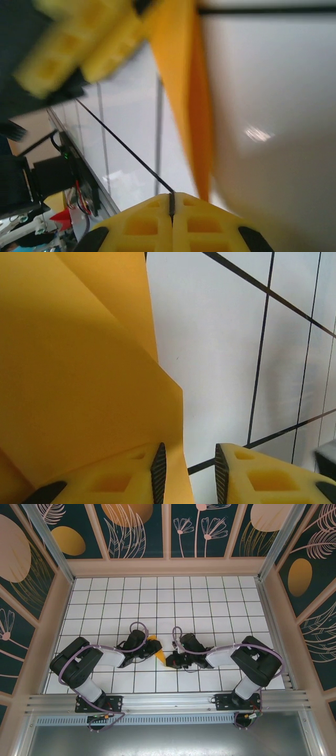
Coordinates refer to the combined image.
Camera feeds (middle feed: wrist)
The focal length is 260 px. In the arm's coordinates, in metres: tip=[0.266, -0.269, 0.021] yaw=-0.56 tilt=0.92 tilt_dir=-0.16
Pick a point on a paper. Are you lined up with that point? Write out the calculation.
Paper: pixel (65, 347)
Going straight down, the gripper lands at: (171, 446)
Error right in the image: about -0.038 m
Error up in the image: about 0.041 m
Image right, in the arm's axes = (cos(yaw), sin(yaw)) = (cos(-0.56), sin(-0.56)) = (0.847, -0.531)
Image up, in the arm's axes = (-sin(yaw), cos(yaw)) = (0.531, 0.847)
Move = error right * image right + error up * image up = -0.038 * (0.847, -0.531) + 0.041 * (0.531, 0.847) = (-0.010, 0.055) m
Target = tip + move = (0.266, -0.269) + (-0.010, 0.055) = (0.256, -0.214) m
Distance to move = sqrt((-0.010)^2 + 0.055^2) = 0.056 m
Lined up (within 0.02 m)? 0.056 >= 0.02, so no
